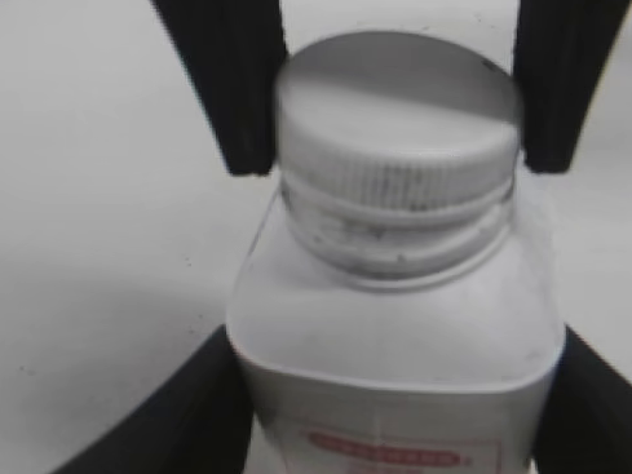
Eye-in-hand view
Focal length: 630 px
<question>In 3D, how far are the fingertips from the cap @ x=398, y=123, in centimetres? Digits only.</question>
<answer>5.8</answer>
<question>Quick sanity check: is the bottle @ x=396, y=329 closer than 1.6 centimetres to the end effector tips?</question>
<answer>no</answer>
